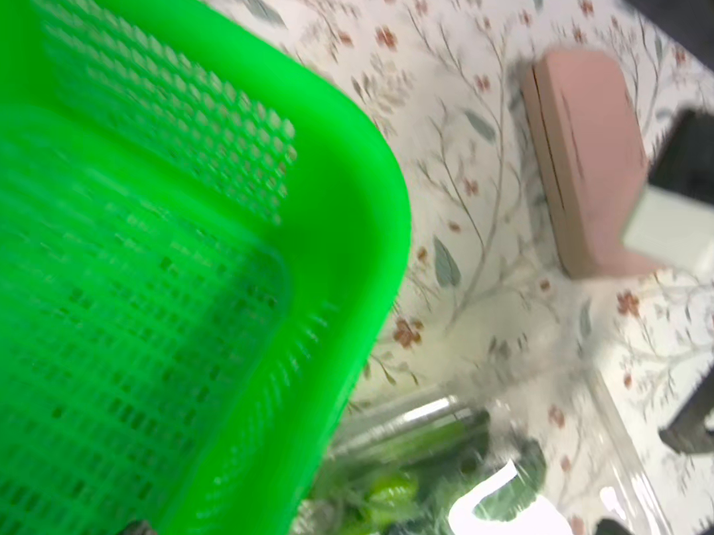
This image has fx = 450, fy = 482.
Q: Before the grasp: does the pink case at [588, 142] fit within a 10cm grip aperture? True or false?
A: True.
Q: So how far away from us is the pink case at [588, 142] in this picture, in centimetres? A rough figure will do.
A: About 30cm.
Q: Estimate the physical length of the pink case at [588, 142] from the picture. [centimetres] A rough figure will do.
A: About 16cm.
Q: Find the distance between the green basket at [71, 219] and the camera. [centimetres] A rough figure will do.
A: About 24cm.
